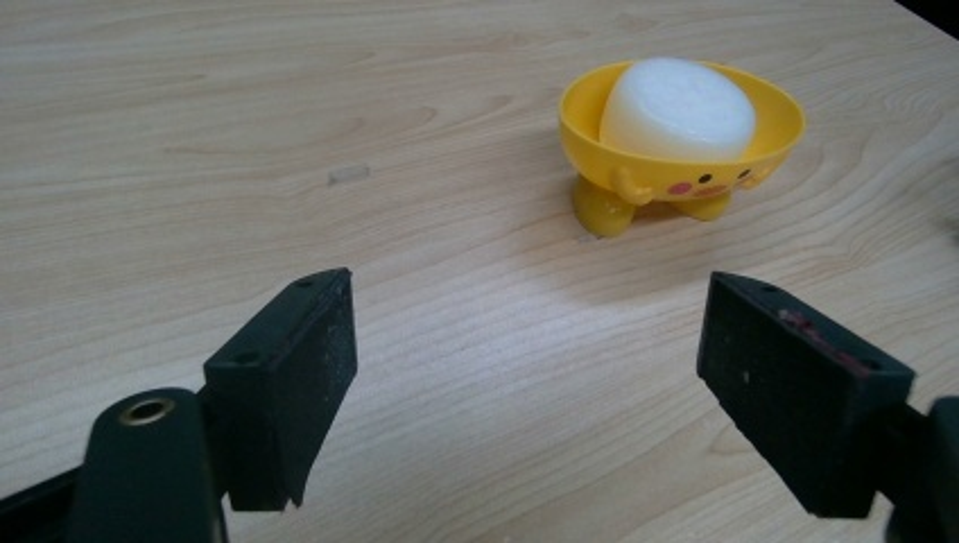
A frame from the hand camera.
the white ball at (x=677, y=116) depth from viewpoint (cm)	20.8
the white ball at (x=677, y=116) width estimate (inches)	2.5
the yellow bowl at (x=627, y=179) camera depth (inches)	8.2
